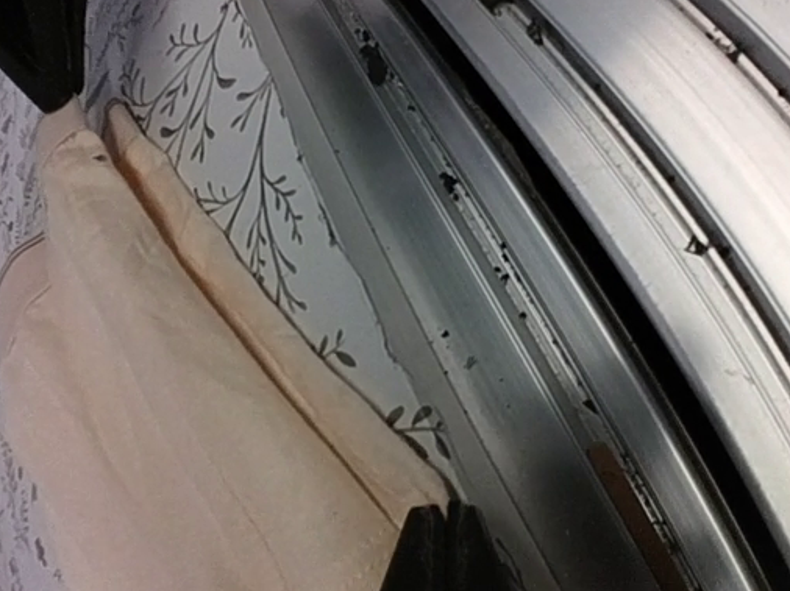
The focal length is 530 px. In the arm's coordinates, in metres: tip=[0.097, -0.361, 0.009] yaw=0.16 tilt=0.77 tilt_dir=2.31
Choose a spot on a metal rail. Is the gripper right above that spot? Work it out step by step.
Metal rail: at (651, 283)
Going straight down, the gripper lands at: (455, 523)
Gap right in the picture ≈ 0.039 m
Gap up in the picture ≈ 0.045 m
Picture right, in the arm's axes = (cos(yaw), sin(yaw)) = (cos(0.16), sin(0.16)) = (0.987, 0.159)
Picture up, in the arm's axes = (-sin(yaw), cos(yaw)) = (-0.159, 0.987)
Move = gap right × picture right + gap up × picture up = 0.039 × (0.987, 0.159) + 0.045 × (-0.159, 0.987) = (0.031, 0.051) m
Goal = tip + move = (0.097, -0.361) + (0.031, 0.051) = (0.128, -0.310) m
Length of the move = √(0.031² + 0.051²) = 0.060 m
Lined up (within 0.02 m)? 0.060 ≥ 0.02, so no
